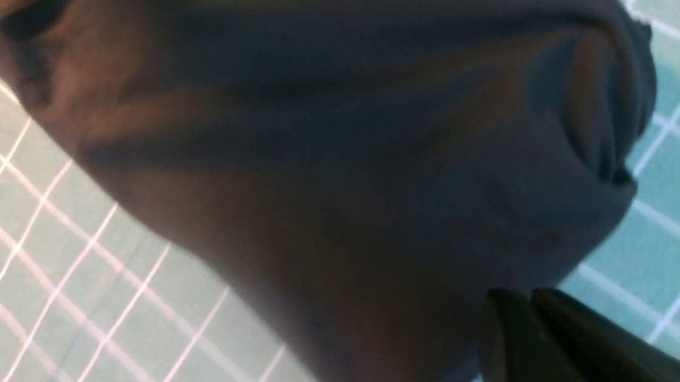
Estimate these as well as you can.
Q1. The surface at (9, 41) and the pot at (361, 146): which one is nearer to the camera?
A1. Not in frame

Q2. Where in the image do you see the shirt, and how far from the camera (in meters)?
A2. (340, 159), 0.276 m

